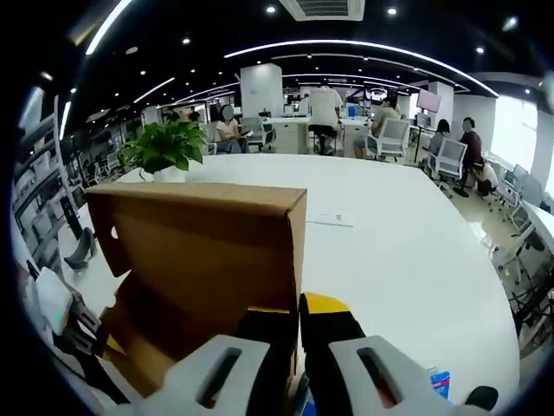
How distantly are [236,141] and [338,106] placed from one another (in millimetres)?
1633

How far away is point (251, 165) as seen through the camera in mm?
888

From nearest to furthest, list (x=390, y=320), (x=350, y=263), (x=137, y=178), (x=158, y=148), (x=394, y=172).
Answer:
(x=390, y=320)
(x=350, y=263)
(x=158, y=148)
(x=394, y=172)
(x=137, y=178)

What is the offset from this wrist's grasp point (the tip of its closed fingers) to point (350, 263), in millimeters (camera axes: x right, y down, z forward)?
(110, 52, 221)

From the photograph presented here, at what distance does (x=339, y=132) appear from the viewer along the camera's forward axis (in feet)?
8.438

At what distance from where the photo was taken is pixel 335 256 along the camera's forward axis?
37.1 centimetres

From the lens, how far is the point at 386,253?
0.361 m

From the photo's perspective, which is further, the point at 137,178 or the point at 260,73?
the point at 260,73

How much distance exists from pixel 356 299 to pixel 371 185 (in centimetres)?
48.7

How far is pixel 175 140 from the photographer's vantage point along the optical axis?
1.777ft

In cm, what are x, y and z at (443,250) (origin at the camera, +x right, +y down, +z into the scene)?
(39.5, 10.0, 34.1)

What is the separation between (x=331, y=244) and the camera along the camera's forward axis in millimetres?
399

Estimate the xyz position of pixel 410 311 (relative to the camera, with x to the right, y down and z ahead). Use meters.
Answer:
(0.212, 0.177, 0.235)

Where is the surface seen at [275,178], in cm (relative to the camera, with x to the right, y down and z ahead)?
(-6.1, -13.4, 72.9)

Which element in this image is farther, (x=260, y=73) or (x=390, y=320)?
(x=260, y=73)

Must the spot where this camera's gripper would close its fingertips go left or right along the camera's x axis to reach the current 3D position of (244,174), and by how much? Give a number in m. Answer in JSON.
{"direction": "left", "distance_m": 0.216}

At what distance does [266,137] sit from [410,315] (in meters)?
3.252

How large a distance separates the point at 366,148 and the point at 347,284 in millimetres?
2613

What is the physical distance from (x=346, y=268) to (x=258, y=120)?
10.420 feet

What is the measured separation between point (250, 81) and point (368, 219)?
530.8 cm

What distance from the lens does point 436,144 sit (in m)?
1.936

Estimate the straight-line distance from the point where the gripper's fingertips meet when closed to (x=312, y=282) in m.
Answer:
0.206

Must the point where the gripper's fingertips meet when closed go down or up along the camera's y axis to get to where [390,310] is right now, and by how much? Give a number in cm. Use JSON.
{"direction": "down", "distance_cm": 11.6}

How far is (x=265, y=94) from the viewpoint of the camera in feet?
13.880

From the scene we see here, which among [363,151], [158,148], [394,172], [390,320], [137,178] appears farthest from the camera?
[363,151]

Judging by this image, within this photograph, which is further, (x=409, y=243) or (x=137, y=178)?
(x=137, y=178)

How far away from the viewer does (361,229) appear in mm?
438
